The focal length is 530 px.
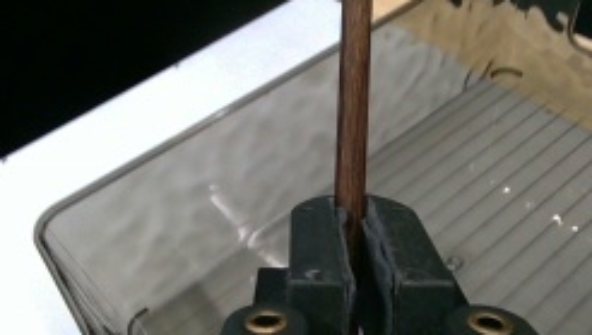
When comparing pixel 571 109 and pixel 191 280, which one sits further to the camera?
pixel 571 109

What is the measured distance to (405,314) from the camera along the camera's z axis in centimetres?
7.3

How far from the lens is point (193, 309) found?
0.230m

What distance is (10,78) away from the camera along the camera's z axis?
38.9 cm

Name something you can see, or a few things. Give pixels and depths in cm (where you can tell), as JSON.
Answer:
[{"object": "bin", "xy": [508, 189], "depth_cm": 24.8}, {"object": "upright chopstick", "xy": [354, 56]}]

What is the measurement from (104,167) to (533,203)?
230mm

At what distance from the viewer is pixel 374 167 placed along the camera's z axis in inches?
10.61

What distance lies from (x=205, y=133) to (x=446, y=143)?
0.134 meters

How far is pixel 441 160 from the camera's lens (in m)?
0.267

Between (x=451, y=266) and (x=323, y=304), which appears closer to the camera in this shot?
(x=323, y=304)

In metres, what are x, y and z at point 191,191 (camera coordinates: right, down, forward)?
(-0.043, 0.010, 0.214)

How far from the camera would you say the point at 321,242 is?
0.086m

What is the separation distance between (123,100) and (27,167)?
7.2 cm

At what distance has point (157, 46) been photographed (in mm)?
455

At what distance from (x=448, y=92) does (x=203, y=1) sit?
268 millimetres

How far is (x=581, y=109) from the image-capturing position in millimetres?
277

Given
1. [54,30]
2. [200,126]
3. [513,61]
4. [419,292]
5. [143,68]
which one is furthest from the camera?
[143,68]

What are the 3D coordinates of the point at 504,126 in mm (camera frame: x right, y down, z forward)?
(110, -21, 278)
